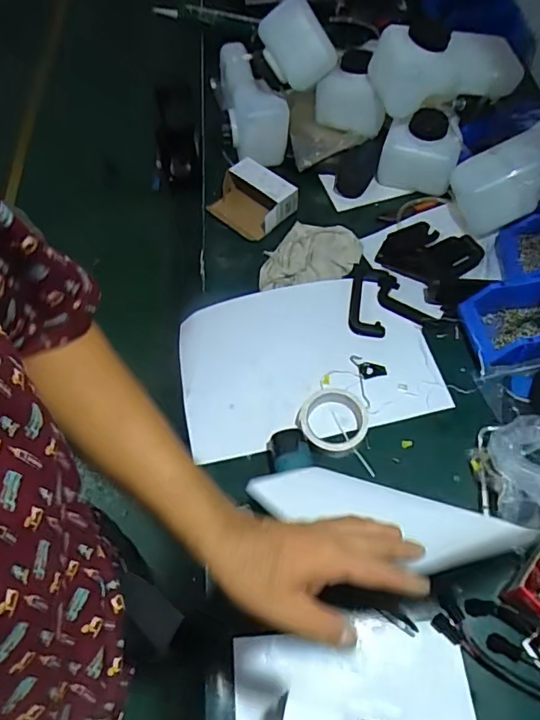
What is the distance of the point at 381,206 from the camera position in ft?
3.28

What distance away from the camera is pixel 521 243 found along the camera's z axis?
910 millimetres

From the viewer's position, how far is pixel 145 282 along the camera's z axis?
2.10 m

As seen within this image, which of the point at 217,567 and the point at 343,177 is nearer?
the point at 217,567

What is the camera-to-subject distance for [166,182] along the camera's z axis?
1.93m

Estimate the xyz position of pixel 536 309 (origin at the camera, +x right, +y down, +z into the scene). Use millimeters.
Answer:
(427, -81, 856)

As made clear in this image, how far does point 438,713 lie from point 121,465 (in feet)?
1.59

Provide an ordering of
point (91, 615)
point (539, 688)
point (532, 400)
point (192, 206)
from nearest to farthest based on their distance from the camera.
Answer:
point (91, 615)
point (539, 688)
point (532, 400)
point (192, 206)

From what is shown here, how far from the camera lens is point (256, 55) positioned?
90.5 cm

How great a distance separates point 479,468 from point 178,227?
1498 mm

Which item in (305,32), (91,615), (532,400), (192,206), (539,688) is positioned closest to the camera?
(91,615)

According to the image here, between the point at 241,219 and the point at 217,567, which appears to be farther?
the point at 241,219

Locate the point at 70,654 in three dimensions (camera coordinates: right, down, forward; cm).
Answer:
(-13.3, 19.7, 35.8)

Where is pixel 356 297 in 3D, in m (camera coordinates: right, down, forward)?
(0.145, -0.105, 0.894)

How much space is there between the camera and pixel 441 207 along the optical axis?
3.189 feet

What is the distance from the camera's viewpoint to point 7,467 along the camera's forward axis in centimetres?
27.5

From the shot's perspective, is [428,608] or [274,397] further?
[274,397]

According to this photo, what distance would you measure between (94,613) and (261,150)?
33.98 inches

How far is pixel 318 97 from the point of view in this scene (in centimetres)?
100.5

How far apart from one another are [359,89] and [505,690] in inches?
36.02

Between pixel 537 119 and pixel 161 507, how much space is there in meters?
0.89

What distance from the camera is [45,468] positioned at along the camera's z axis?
299 mm

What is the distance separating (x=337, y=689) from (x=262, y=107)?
91.0 cm
